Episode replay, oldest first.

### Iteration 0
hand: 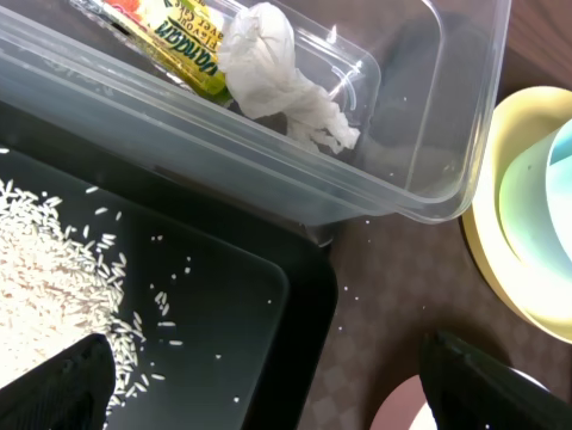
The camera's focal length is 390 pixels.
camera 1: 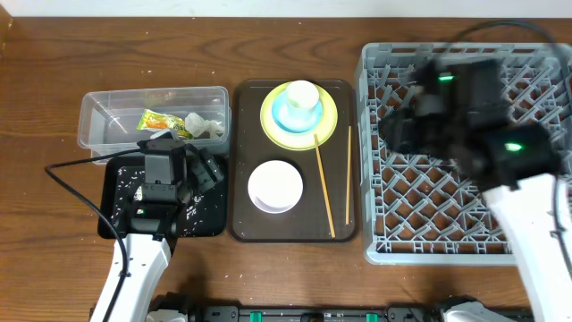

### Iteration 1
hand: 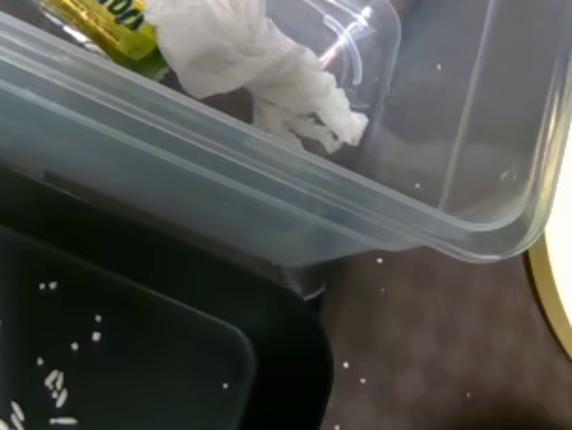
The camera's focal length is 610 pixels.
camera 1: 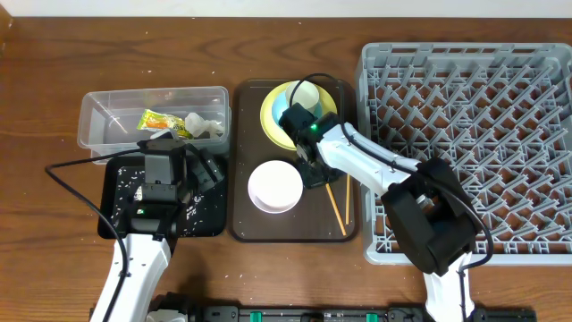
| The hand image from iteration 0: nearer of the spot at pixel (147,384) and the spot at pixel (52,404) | spot at pixel (52,404) |
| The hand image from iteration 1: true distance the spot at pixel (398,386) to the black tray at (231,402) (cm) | 6.9 |
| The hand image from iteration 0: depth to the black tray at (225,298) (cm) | 20.5 |
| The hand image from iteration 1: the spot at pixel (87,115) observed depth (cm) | 12.9 |
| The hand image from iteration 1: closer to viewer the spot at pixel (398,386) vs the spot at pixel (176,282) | spot at pixel (176,282) |
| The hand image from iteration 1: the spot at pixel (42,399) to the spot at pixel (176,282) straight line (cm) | 5.7 |
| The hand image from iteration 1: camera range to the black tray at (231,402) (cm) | 20.8 |
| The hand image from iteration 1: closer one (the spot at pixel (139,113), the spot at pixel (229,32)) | spot at pixel (139,113) |
